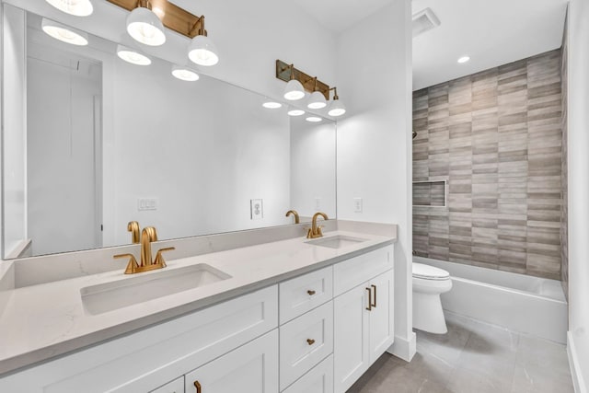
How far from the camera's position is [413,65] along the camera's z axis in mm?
2721

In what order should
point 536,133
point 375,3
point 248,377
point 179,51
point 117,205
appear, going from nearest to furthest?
point 248,377, point 117,205, point 179,51, point 375,3, point 536,133

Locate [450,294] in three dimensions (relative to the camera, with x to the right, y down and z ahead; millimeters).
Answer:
(1542, 965, 2447)

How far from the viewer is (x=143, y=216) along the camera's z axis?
3.74 feet

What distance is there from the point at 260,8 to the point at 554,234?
10.6 ft

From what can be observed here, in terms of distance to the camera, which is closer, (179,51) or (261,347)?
(261,347)

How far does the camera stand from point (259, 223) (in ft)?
5.42

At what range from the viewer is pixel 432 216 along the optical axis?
321cm

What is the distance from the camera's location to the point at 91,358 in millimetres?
566

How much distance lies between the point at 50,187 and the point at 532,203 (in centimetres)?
366

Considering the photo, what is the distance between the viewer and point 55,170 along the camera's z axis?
94 centimetres

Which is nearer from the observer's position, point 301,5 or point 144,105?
point 144,105

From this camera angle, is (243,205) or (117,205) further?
(243,205)

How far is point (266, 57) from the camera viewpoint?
166cm

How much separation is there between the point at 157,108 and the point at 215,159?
38 centimetres

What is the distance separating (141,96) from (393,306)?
2.00m

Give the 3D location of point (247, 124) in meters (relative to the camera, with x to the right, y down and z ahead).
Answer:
(-0.30, -0.46, 1.59)

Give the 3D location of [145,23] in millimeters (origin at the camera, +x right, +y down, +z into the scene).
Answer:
(-590, -686, 982)

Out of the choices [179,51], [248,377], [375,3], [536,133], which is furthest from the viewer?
[536,133]

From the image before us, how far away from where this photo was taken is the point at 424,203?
3271 mm

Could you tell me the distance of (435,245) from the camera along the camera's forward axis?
318 centimetres

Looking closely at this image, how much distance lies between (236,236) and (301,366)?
0.74 metres

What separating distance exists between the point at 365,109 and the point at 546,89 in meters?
1.96
